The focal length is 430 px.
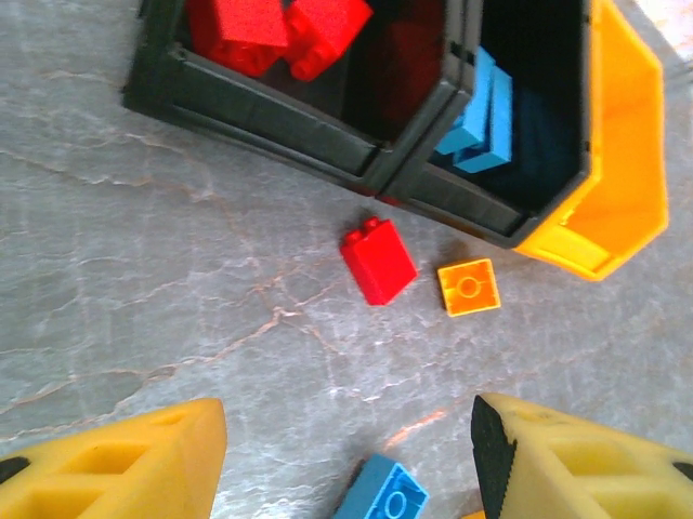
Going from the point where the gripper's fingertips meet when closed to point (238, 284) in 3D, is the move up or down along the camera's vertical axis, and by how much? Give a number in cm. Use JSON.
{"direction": "up", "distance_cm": 2.3}

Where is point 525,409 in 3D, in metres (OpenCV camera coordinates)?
(0.035, 0.028, 0.081)

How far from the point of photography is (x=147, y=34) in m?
0.144

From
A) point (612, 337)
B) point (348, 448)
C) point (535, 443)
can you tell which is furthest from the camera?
point (612, 337)

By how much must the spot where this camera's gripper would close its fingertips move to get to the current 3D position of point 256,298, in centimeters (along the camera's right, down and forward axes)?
(-4.2, -1.6, 11.2)

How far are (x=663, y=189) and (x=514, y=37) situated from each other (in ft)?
0.537

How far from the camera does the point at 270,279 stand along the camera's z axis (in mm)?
211

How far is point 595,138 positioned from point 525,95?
5.8 cm

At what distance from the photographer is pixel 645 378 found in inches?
17.96

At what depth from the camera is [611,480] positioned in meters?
0.058

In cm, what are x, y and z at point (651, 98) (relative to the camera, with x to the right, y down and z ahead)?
(25.0, -13.0, 34.0)

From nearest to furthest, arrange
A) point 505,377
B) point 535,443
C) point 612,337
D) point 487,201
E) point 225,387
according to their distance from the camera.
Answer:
1. point 535,443
2. point 225,387
3. point 487,201
4. point 505,377
5. point 612,337

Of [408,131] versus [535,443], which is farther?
[408,131]

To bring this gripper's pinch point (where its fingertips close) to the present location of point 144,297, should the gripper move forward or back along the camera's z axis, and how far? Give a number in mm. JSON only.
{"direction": "forward", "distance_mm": 84}

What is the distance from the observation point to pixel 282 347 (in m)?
0.212

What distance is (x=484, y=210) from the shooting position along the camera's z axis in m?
0.253

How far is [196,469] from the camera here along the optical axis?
0.259 ft

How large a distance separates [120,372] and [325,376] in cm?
9.8

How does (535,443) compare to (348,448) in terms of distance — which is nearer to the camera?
(535,443)

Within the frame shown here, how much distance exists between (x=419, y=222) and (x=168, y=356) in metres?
0.171

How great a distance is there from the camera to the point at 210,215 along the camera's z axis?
0.197 meters

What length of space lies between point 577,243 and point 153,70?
290 millimetres

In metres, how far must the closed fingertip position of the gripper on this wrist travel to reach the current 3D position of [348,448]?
0.150

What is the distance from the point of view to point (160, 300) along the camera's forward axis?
18.1 centimetres

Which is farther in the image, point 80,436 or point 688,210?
point 688,210

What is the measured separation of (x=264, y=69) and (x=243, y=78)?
49mm

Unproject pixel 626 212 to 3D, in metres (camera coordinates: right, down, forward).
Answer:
(0.228, -0.038, 0.337)
